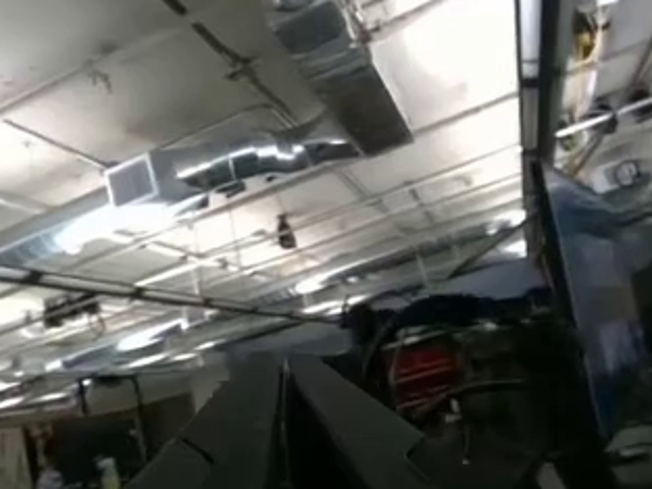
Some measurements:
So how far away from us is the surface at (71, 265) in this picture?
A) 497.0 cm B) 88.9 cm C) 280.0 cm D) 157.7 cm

A) 497.0 cm

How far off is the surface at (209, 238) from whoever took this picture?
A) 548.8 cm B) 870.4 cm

A) 548.8 cm

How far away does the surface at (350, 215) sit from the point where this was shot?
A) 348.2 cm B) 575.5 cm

B) 575.5 cm

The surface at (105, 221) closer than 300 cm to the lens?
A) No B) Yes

A) No

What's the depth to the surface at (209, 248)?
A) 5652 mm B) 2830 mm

A) 5652 mm

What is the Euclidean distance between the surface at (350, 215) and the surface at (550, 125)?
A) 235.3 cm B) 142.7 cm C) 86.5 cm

A) 235.3 cm

